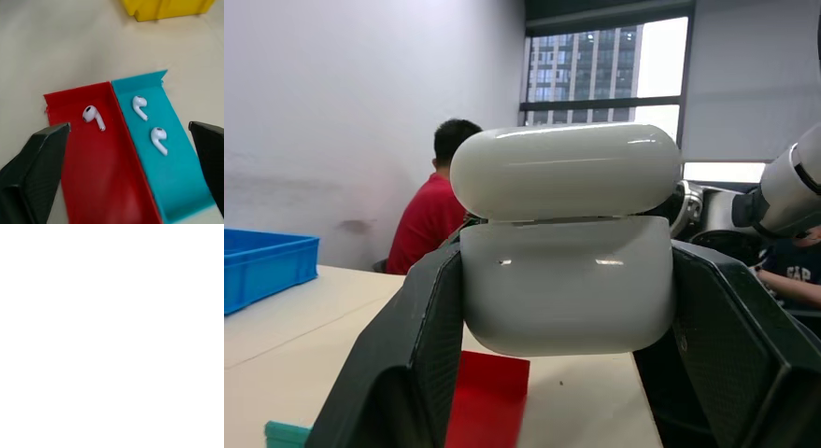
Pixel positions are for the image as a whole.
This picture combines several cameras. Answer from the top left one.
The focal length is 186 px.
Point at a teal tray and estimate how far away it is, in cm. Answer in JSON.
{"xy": [172, 159], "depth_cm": 22.1}
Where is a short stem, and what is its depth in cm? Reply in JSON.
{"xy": [99, 121], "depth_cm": 22.0}
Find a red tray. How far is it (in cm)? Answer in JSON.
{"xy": [98, 163], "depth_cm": 20.5}
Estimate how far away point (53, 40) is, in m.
0.276
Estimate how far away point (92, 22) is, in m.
0.305
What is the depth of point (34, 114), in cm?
22.1
